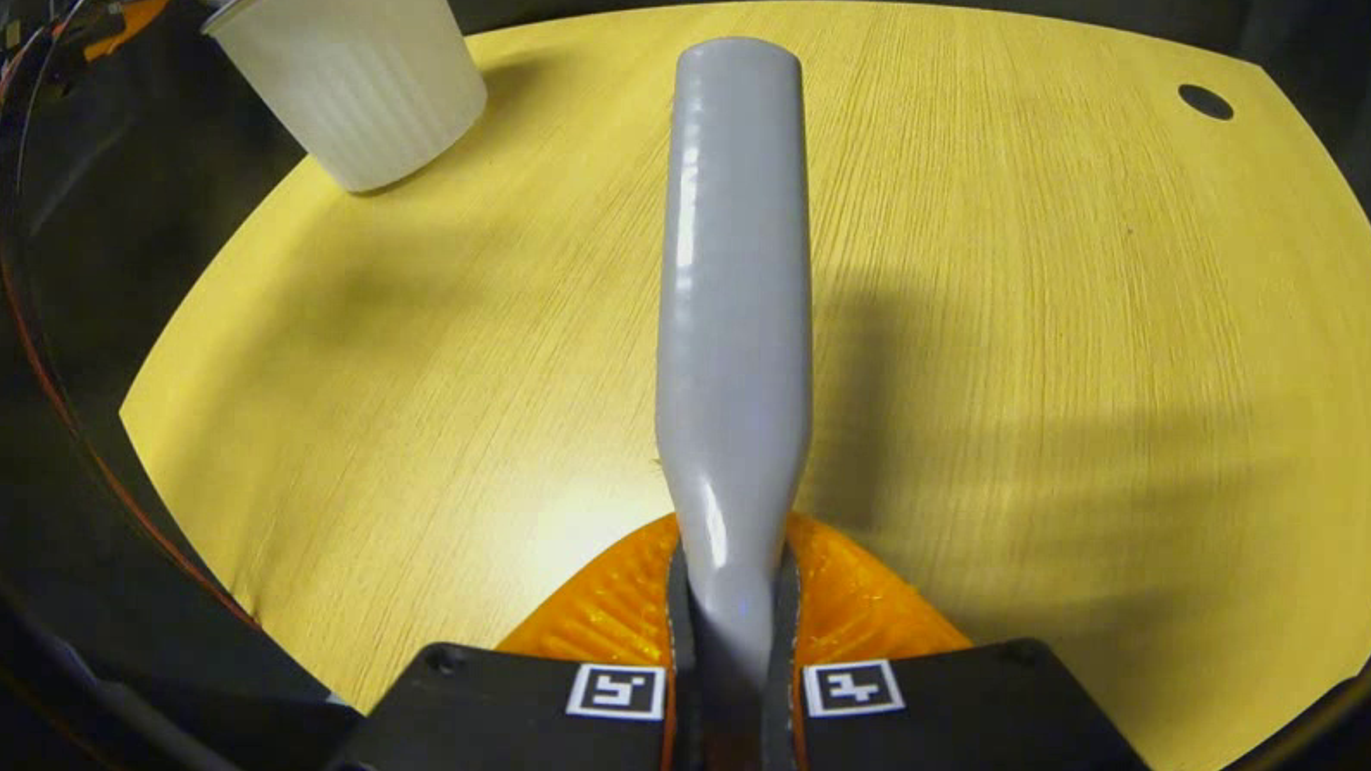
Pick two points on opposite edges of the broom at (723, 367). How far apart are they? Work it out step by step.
Actual span: about 3.1 cm
Opposite edges: (657, 367), (811, 367)
Apparent span = 811 - 657 = 154 px
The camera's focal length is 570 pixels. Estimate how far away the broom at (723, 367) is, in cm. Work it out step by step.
Distance from the camera = focal length * actual span / apparent span = 570 * 3.1 / 154 = 11.5 cm
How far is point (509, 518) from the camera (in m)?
0.184
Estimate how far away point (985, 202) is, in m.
0.221
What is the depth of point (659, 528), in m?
0.128
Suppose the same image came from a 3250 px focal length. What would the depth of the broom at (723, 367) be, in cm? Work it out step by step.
Distance from the camera = focal length * actual span / apparent span = 3250 * 3.1 / 154 = 65.4 cm
